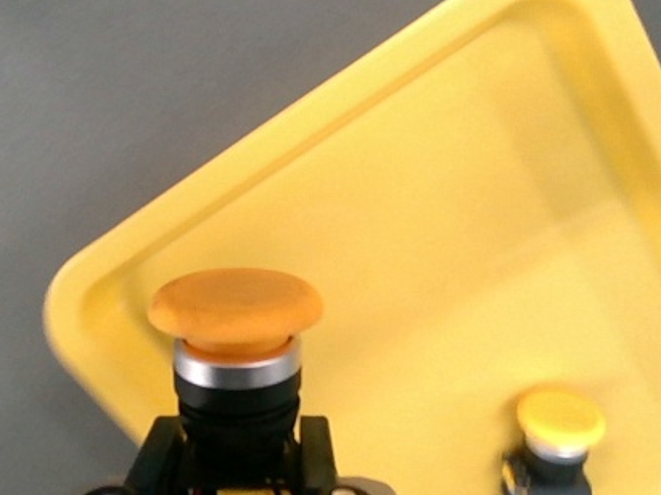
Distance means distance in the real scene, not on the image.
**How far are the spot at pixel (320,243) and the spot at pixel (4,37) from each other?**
Around 16.0 cm

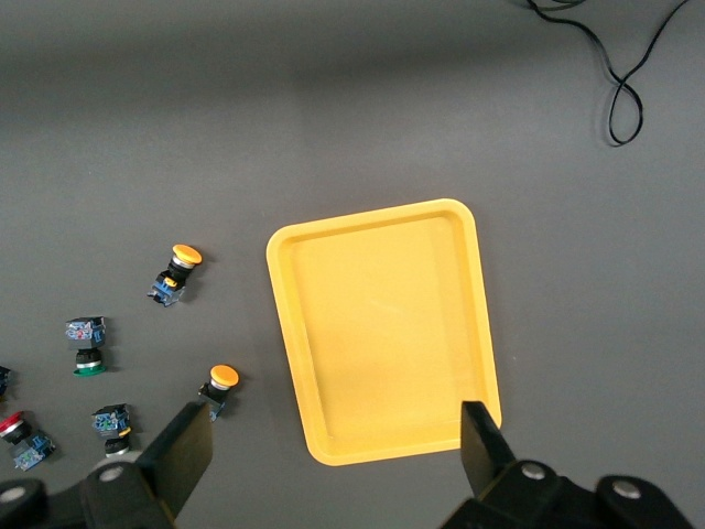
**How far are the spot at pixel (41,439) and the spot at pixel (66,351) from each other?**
Around 14.2 cm

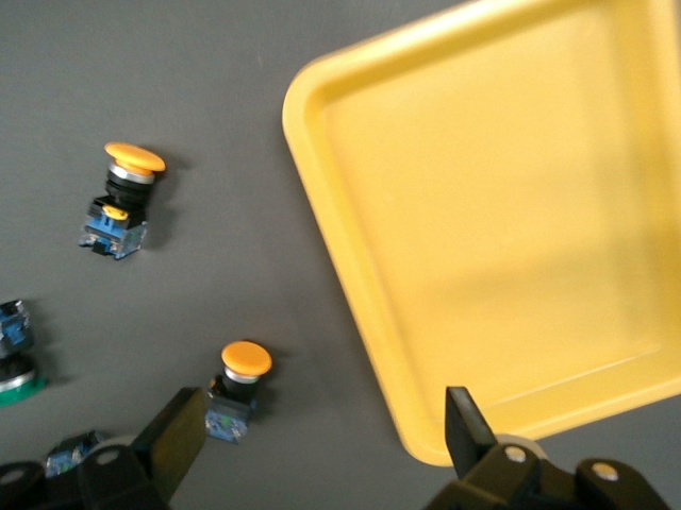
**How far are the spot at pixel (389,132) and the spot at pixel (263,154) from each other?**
Around 9.6 cm

